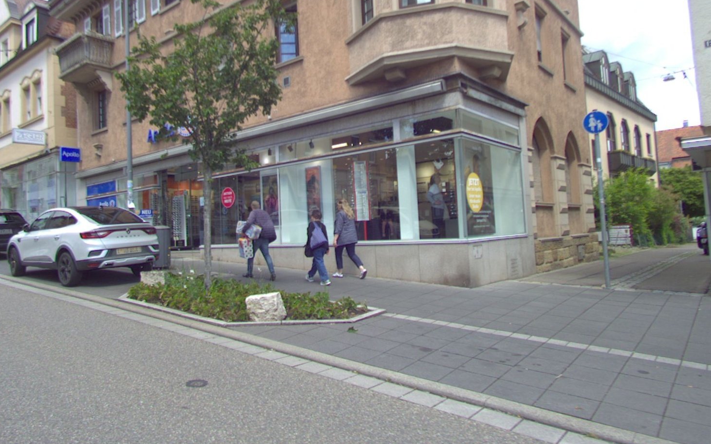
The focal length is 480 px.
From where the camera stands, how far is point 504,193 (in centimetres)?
1195

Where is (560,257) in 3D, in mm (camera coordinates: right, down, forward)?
(5366, 894, 13370)

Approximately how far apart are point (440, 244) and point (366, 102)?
10.5 ft

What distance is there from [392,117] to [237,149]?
350 cm

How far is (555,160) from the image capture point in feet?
45.8

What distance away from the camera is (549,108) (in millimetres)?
13738

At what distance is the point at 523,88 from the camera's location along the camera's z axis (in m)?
12.1

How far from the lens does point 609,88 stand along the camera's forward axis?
1144 inches

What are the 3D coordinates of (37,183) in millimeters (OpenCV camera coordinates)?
(-15877, -1852, 22754)

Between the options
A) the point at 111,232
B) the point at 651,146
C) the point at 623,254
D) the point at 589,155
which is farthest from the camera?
the point at 651,146

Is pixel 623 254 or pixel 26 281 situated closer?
pixel 26 281

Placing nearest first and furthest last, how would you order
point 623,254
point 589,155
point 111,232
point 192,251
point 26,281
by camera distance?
point 111,232, point 26,281, point 192,251, point 589,155, point 623,254

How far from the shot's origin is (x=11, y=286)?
31.9 feet

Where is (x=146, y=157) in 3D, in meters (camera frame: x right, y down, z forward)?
(-6.80, -2.04, 15.14)

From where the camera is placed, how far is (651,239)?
1046 inches

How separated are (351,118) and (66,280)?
6.68 metres

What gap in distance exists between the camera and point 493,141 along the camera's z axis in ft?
33.5

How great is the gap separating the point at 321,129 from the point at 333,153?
0.66m

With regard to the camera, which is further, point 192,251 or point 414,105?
point 192,251

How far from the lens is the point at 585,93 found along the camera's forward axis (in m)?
17.2

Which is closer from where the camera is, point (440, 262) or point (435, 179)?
point (440, 262)

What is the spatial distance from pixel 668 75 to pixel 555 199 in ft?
44.5

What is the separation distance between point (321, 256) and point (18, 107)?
21757 mm
